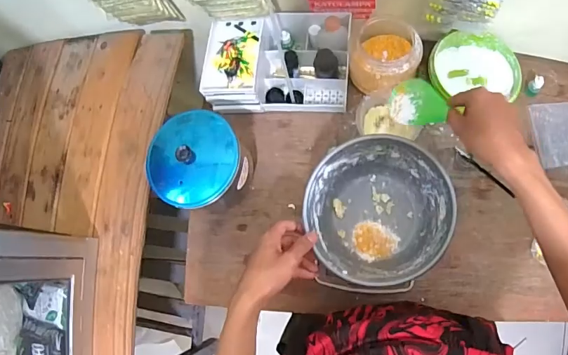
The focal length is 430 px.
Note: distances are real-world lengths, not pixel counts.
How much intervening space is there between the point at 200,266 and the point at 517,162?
52.0 centimetres

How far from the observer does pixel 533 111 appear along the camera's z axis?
0.670m

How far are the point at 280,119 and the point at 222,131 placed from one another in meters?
0.144

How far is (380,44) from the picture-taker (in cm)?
72.6

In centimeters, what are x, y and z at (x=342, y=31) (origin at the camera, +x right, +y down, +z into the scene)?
(8.4, -23.3, 65.6)

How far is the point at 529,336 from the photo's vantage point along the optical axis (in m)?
1.244

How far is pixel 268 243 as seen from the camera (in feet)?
1.707

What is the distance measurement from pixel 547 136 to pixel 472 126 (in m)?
0.345

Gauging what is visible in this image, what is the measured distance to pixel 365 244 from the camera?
0.627 meters

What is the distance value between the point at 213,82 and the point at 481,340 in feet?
1.783

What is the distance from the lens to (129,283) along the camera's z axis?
64.0 cm

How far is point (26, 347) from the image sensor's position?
0.541m

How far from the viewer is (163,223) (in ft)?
4.637

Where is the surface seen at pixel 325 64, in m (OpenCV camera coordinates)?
(0.063, -0.185, 0.687)

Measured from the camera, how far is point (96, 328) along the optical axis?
63.5 centimetres

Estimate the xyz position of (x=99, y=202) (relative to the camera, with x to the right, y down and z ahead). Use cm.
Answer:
(-31.1, 3.1, 67.7)

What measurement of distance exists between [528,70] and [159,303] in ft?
3.384
